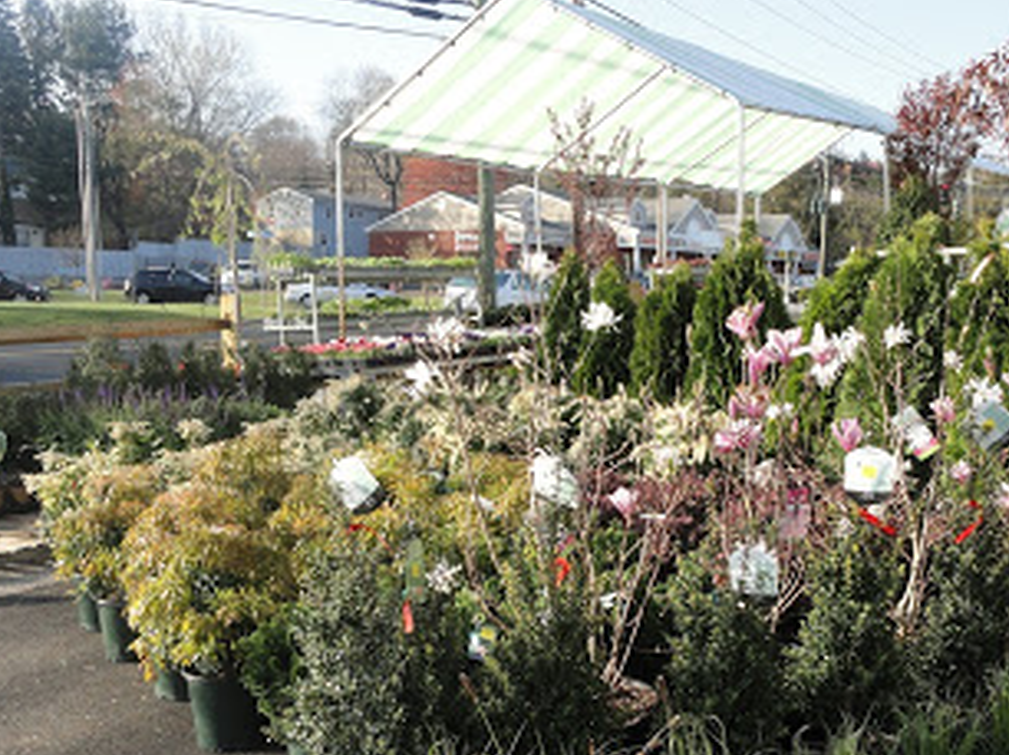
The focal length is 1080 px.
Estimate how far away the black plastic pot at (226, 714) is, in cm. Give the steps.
Endpoints: (226, 675), (226, 754)
True size ≈ 26.5 cm
Size in the image = 754 - 675 = 79 px
Distance from the camera = focal length * true size / size in the image = 1080 * 26.5 / 79 = 362.3 cm
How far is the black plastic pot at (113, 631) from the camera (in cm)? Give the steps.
Endpoints: (106, 599), (123, 663)
True size ≈ 27.6 cm
Size in the image = sqrt((123 - 106)^2 + (663 - 599)^2) = 66 px
Distance from the camera = focal length * true size / size in the image = 1080 * 27.6 / 66 = 451.6 cm
